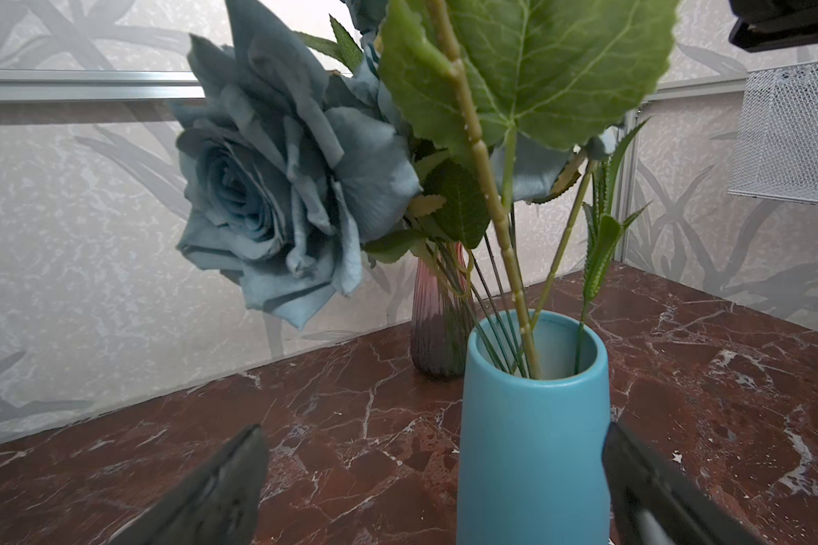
how should u move the fingers to reach the light blue vase (side, height, depth)

That's 0.045 metres to the right, 0.080 metres down and 0.029 metres forward.

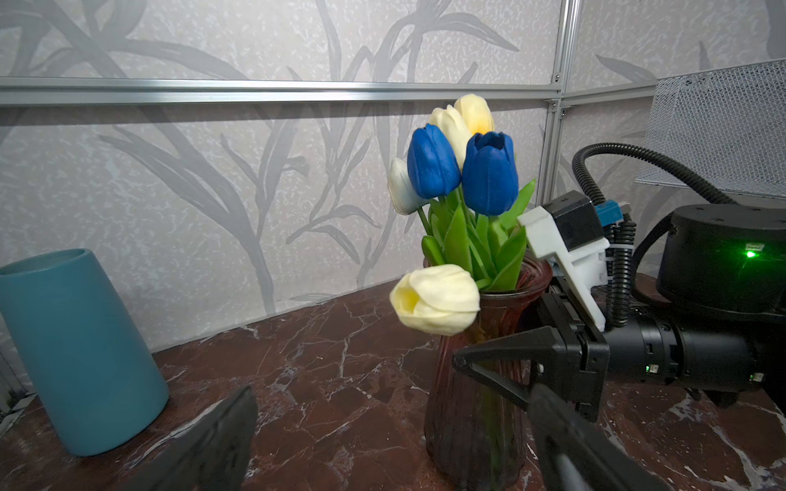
how should u move the fingers to reach the blue tulip at (489, 179) (side, height, depth)

That's 0.056 metres to the right, 0.048 metres up and 0.093 metres forward.

